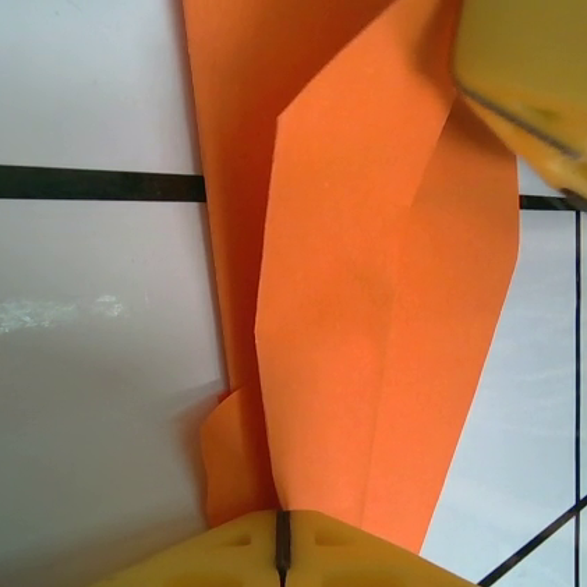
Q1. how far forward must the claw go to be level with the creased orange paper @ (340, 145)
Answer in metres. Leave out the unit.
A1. 0.025

